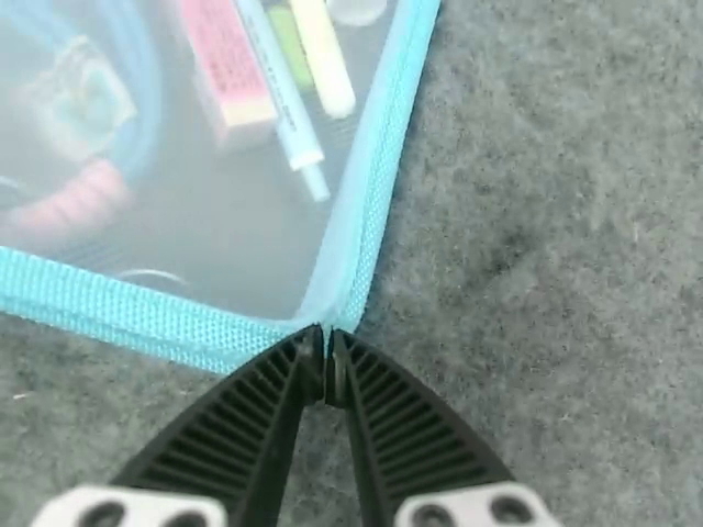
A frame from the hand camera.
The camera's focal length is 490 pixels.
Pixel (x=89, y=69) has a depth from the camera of 14 cm.
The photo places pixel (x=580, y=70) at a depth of 19 cm.
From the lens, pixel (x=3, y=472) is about 13 cm away.
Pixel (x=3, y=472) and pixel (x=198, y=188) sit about 9 cm from each other.
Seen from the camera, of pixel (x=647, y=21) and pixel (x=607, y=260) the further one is pixel (x=647, y=21).
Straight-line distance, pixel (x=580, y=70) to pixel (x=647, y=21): 4 cm.
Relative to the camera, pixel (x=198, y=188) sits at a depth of 14 cm.
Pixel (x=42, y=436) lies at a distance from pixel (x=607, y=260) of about 18 cm.
